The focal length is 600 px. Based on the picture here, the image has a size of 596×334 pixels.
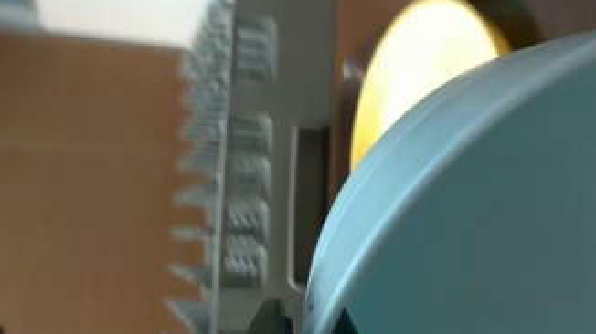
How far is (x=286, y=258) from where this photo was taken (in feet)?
1.751

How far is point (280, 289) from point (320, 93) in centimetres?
18.4

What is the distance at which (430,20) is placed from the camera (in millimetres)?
349

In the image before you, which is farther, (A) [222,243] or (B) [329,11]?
(B) [329,11]

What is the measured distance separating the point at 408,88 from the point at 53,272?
2.820ft

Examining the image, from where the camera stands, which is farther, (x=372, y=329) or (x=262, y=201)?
(x=262, y=201)

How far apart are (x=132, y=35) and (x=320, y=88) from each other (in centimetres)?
69.0

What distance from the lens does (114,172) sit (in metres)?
1.100

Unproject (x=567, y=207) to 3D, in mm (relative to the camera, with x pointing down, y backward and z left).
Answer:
(8, -127, -57)

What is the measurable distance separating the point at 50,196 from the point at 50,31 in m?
0.322

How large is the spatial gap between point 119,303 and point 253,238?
622mm

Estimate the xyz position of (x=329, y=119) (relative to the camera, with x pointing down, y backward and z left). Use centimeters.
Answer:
(-4.5, -56.0, -3.0)

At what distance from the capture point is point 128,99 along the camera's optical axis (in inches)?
44.64

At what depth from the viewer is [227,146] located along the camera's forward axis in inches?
21.12

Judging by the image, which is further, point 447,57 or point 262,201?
point 262,201

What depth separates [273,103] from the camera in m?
0.549

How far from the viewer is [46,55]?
43.76 inches

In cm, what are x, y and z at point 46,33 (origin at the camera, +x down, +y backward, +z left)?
(-25.6, -111.7, 48.1)

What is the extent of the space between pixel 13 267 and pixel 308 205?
2.343 ft

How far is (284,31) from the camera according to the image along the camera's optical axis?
22.16 inches

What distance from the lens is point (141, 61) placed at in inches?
45.53

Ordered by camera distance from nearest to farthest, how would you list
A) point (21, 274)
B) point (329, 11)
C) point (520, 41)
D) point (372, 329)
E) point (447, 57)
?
point (372, 329)
point (520, 41)
point (447, 57)
point (329, 11)
point (21, 274)

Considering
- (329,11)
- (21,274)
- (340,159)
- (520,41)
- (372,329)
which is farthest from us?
(21,274)
